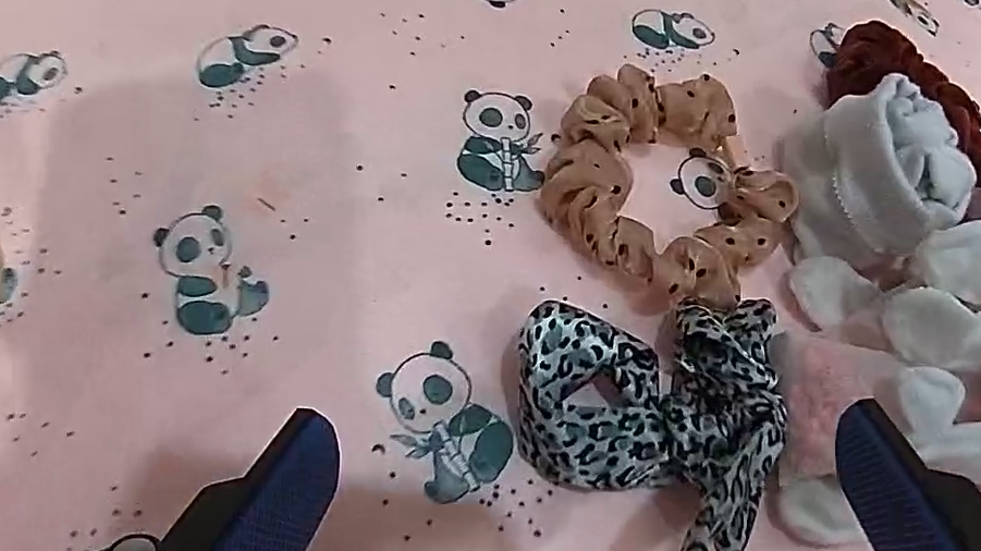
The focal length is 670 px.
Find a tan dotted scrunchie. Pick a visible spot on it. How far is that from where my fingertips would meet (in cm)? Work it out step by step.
Where the fingertips would meet: at (588, 399), depth ~ 13.1 cm
Tan dotted scrunchie: at (625, 108), depth ~ 19.3 cm
Forward = object depth - fingertip depth = 19.3 - 13.1 = 6.2 cm
Right of the fingertips ~ 1.1 cm
Down from the fingertips ~ -6.9 cm
Distance = sqrt(forward**2 + right**2 + down**2) = sqrt(6.2**2 + 1.1**2 + (-6.9)**2) = 9.3 cm
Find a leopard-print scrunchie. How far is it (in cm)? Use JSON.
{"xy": [710, 432], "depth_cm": 14.1}
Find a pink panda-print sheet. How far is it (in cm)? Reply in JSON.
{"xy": [183, 152], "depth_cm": 15.8}
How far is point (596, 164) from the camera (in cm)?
18.3
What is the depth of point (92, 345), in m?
0.126
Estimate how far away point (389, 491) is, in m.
0.133
